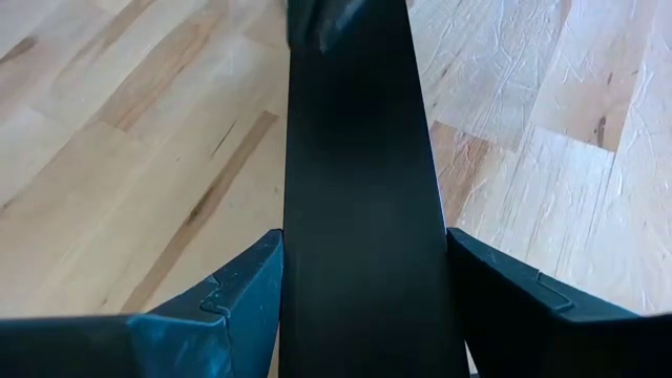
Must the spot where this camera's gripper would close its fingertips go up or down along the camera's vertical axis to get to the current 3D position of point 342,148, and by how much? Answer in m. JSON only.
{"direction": "up", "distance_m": 0.033}

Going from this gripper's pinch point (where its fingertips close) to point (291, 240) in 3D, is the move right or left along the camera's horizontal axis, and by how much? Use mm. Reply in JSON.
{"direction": "left", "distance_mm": 24}

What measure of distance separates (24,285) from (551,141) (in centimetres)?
26.6

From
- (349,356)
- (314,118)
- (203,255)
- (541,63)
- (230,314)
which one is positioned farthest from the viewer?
(541,63)

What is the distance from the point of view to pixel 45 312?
15.5cm

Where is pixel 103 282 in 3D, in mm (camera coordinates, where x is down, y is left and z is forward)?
(44, 109, 158)

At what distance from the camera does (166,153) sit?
7.18 inches

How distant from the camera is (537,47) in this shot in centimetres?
19.4

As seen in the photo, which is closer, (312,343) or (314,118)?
(312,343)

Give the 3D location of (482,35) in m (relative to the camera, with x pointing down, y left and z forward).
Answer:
(-0.091, -0.086, 0.200)

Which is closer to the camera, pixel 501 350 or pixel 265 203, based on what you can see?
pixel 501 350

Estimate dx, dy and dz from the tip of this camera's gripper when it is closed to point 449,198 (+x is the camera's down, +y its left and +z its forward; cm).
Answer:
(-1.4, -4.4, 5.4)

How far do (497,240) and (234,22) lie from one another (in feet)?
0.655

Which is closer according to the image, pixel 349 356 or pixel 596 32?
pixel 349 356

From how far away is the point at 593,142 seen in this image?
169 mm

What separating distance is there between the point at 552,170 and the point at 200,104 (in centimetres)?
19.0

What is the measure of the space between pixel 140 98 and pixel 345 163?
151 mm

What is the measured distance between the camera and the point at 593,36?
0.637 ft

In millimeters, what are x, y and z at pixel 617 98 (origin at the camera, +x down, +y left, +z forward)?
(-49, -149, 178)

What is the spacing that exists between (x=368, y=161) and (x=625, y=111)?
15.5 centimetres

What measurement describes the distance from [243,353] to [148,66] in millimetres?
202

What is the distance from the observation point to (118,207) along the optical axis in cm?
17.2

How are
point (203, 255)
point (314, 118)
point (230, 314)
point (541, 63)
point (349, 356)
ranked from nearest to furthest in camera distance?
1. point (230, 314)
2. point (349, 356)
3. point (314, 118)
4. point (203, 255)
5. point (541, 63)

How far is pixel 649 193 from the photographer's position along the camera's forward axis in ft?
0.518

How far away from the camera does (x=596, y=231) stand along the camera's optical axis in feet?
0.502

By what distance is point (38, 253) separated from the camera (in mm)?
165

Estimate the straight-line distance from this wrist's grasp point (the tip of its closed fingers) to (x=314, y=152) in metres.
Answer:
0.037
